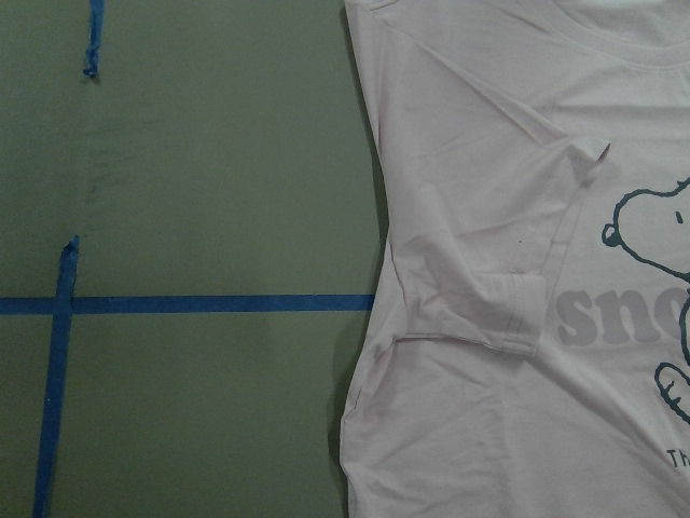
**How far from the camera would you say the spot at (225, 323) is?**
roughly 29.8 centimeters

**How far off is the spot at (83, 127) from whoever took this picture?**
roughly 31.8 centimeters

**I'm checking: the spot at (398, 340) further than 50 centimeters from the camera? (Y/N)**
N

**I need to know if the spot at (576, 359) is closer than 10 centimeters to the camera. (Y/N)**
N

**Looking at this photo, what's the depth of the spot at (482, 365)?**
roughly 30.6 centimeters

